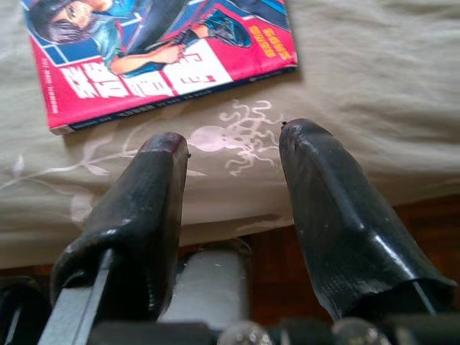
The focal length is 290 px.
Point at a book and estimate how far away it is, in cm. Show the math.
Pixel: (116, 59)
Opposite edges: (38, 68), (286, 14)
Apparent size = √((286 - 38)² + (68 - 14)²) = 254 px
True size ≈ 21.2 cm
Depth = focal length · true size / apparent size = 290 · 21.2 / 254 = 24.2 cm
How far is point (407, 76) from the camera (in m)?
0.214
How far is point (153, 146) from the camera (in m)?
0.078
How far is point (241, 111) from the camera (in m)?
0.231
